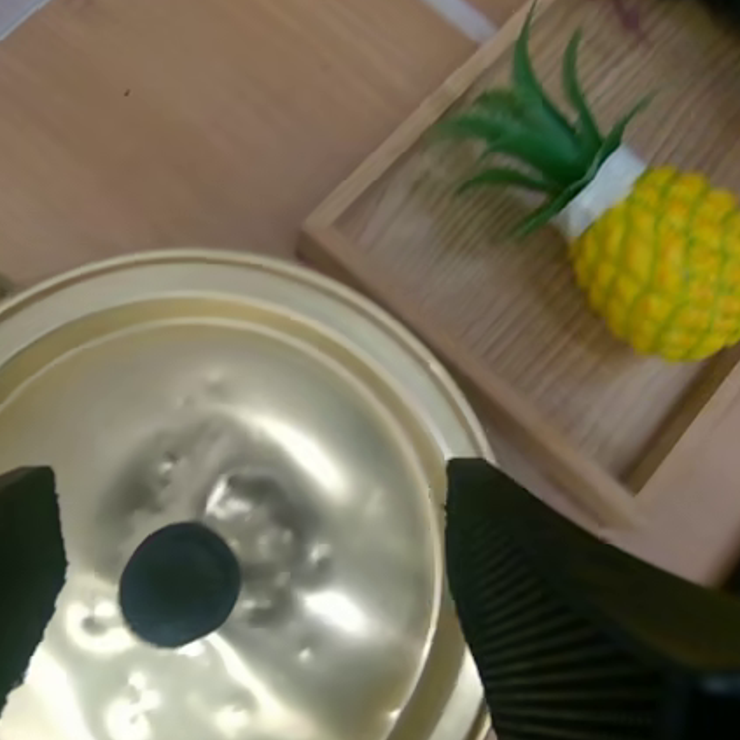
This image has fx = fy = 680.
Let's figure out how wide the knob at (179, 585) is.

2.8 centimetres.

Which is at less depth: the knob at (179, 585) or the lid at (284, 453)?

The knob.

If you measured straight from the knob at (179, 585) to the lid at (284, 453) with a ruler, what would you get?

4.7 centimetres.

